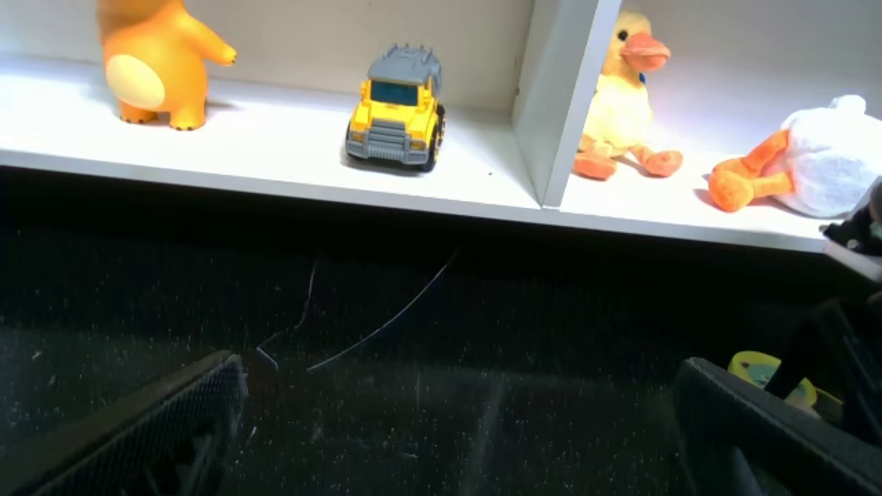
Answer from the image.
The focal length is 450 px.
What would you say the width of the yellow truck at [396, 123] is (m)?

0.061 m

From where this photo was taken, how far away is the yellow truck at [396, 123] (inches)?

11.4 in

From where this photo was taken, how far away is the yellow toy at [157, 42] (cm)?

30.1 cm

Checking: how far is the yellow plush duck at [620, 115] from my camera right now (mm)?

344 mm

